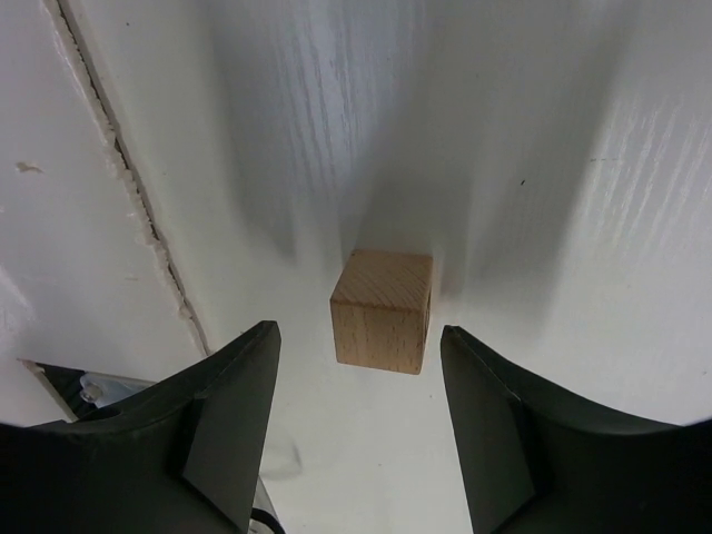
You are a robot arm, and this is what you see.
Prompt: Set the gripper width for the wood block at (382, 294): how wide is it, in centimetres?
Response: 3.0

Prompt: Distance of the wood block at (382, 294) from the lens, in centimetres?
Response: 13.4

